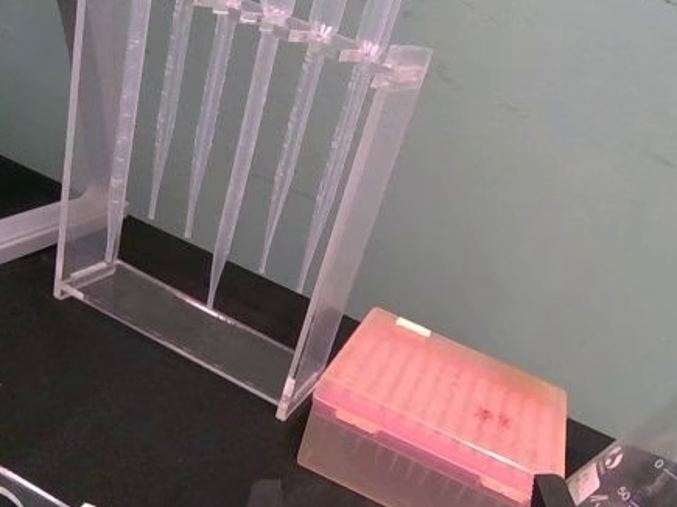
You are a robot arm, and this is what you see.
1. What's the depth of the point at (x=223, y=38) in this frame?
Around 28.2 cm.
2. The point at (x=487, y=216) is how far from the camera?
Around 67.2 cm.
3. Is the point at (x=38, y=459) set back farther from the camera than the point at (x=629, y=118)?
Nope.
